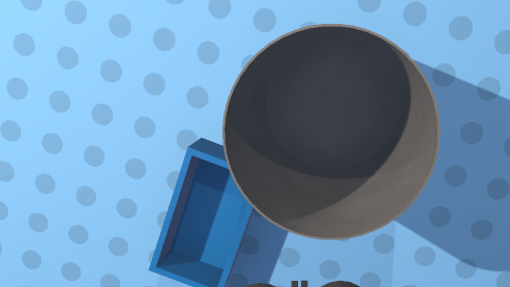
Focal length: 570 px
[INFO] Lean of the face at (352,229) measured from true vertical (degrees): 0
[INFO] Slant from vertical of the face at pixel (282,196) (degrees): 0
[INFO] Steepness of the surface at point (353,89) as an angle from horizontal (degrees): 0
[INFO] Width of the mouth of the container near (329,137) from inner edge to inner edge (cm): 12.9
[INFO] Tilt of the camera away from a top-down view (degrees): 13
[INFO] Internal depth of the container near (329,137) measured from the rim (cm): 19.9
